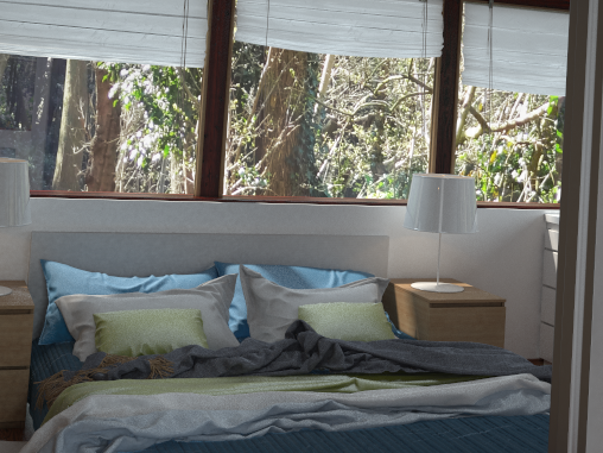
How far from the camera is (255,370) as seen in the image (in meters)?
4.22

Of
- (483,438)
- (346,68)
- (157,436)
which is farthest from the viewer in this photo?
(346,68)

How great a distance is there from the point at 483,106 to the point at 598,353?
466cm

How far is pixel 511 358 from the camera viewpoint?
14.5ft

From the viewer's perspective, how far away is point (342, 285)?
5289 millimetres

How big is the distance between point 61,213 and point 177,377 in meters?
1.39

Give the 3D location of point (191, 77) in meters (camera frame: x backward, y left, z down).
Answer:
(-5.45, 0.58, -0.78)

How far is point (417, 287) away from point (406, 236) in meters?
0.40

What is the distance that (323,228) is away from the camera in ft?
18.5

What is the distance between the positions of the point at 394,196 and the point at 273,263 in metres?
0.84

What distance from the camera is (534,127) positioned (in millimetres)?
6148

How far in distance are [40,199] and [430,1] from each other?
2.38m

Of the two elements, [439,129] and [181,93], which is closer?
[181,93]

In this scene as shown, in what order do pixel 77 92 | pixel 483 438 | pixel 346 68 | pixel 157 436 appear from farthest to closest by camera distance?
pixel 346 68
pixel 77 92
pixel 483 438
pixel 157 436

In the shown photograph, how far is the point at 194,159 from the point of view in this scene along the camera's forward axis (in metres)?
5.52

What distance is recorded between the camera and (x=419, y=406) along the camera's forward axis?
158 inches

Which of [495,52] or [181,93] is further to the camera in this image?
[495,52]

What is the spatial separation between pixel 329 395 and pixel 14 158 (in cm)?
193

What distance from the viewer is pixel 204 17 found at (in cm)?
540

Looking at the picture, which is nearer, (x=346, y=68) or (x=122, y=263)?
(x=122, y=263)

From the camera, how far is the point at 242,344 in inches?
171

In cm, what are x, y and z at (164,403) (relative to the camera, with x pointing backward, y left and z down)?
(-372, 46, 59)

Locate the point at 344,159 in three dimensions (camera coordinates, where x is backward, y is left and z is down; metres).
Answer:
(-5.78, -0.24, -0.37)
